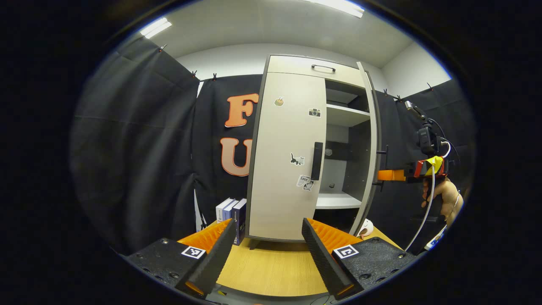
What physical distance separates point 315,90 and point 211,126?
967 mm

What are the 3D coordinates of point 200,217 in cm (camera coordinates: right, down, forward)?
(-72.5, 73.6, 113.2)

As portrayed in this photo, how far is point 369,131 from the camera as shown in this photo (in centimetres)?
53.8

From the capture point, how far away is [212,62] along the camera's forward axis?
3.757 feet

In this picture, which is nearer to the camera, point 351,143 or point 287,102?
point 287,102

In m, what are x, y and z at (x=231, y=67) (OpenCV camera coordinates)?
(-0.423, -1.066, 1.143)

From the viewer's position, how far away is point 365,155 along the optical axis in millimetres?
566

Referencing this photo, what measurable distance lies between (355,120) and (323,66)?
0.36m

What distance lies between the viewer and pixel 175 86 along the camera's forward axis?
74.5cm

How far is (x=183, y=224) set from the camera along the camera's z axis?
0.86 m

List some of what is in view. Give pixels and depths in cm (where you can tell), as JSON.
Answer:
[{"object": "shoe cabinet", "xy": [297, 148], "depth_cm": 50.1}, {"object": "table", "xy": [271, 267]}]

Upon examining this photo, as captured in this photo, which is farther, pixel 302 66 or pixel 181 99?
pixel 181 99

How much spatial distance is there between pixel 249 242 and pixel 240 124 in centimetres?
97.6

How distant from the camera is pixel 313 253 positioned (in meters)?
0.09

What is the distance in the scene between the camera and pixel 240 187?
1.10m

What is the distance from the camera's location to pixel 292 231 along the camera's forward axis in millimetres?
508

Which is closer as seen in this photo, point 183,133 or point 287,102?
point 287,102

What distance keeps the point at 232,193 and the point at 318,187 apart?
857 mm
